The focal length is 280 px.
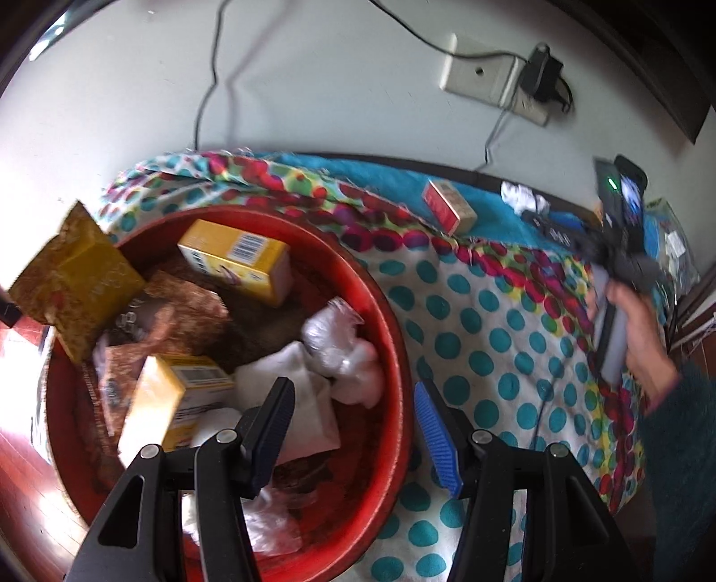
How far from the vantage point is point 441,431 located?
0.273ft

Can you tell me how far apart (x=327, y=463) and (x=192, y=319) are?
133 millimetres

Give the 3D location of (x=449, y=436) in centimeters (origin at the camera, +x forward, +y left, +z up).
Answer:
(7.6, -3.1, -4.0)

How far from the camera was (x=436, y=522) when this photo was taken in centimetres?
14.7

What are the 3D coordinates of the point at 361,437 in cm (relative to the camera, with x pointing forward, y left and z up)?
(17.9, -0.6, -9.1)

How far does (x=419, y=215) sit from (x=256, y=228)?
0.558 feet

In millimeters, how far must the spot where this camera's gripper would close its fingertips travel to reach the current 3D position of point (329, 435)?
46

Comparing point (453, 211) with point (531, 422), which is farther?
point (453, 211)

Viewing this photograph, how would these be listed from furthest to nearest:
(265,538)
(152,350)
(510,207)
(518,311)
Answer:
(510,207) → (518,311) → (152,350) → (265,538)

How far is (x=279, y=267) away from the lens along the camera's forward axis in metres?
0.191

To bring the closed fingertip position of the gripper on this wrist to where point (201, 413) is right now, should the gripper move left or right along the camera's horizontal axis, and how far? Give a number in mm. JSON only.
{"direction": "left", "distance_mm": 85}

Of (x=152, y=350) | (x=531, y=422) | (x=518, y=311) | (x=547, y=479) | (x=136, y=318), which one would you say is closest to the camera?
(x=547, y=479)

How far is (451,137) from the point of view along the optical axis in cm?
31.8

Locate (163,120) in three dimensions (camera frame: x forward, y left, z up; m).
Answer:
(0.251, 0.271, 0.269)

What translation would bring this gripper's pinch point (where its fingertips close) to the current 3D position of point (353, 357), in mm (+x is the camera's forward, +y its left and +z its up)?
(40, -1, 5)

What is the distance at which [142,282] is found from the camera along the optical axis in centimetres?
19.3

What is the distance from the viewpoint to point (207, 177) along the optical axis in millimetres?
275

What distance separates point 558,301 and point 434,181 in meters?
0.202

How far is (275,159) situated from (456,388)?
0.305 m

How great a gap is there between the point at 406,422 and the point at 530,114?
0.417 m

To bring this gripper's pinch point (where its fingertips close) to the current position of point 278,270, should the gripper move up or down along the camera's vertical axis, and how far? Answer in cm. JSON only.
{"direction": "up", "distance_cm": 6.2}

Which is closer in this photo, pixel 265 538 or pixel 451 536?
pixel 265 538

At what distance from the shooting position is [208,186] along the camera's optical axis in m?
0.269

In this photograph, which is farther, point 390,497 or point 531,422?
point 531,422

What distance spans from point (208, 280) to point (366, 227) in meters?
0.163

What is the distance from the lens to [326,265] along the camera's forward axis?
223mm

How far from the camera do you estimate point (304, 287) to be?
0.233 metres
